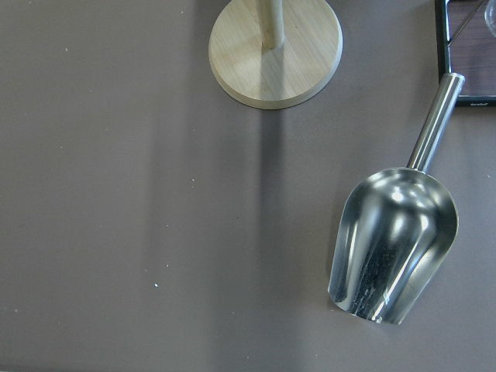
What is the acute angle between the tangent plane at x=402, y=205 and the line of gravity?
66°
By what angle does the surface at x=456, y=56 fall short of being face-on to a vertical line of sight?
3°
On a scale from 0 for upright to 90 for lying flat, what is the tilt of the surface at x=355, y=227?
68°
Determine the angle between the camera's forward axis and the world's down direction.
13°
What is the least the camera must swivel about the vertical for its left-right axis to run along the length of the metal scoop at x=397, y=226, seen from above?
64°
